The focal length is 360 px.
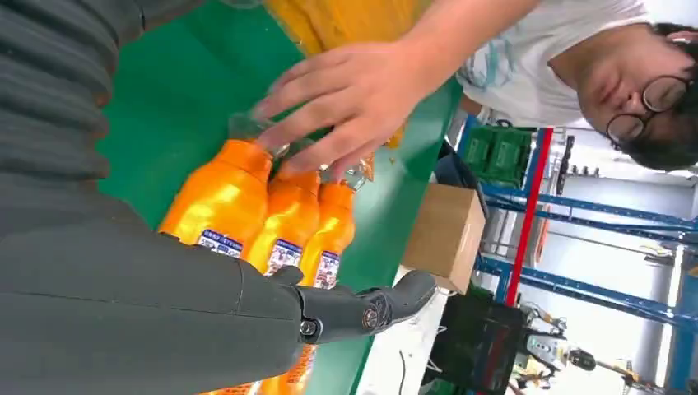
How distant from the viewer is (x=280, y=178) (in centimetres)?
38.1

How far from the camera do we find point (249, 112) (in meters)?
0.353

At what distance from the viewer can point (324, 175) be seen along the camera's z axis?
45.2cm

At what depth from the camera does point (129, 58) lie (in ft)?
0.911

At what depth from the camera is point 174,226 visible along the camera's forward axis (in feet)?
0.967

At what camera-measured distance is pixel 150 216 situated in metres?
0.312
